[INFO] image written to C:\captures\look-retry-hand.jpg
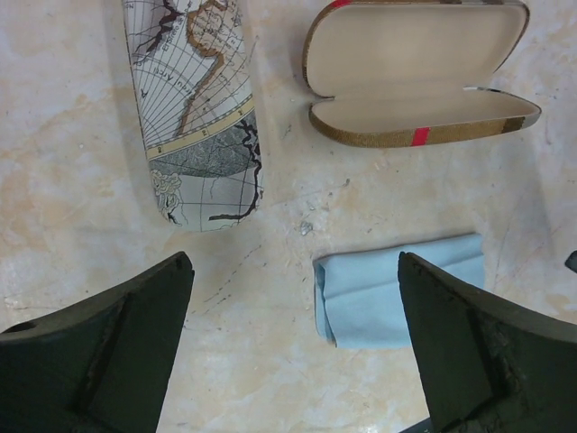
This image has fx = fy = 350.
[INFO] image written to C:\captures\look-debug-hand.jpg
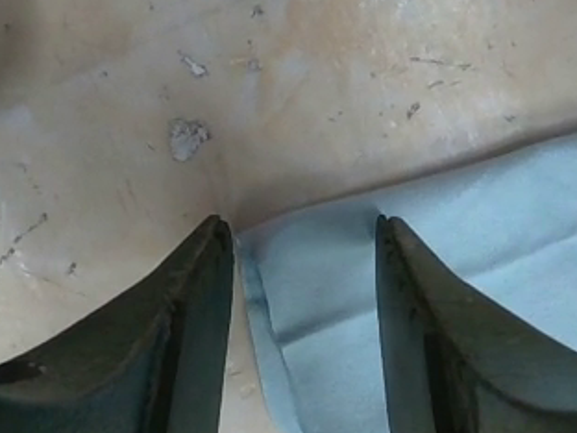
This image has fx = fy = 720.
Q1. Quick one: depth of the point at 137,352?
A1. 83 mm

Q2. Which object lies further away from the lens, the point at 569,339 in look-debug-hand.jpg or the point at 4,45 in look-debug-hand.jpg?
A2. the point at 569,339 in look-debug-hand.jpg

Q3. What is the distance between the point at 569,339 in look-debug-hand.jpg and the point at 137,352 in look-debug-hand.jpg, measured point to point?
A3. 126 mm

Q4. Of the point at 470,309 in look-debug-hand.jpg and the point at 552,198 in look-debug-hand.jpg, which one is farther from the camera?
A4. the point at 552,198 in look-debug-hand.jpg

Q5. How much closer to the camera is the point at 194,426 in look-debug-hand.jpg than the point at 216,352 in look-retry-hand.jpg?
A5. 117 mm

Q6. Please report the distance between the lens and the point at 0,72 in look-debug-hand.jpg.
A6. 137 mm

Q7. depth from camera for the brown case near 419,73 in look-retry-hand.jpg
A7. 260 mm

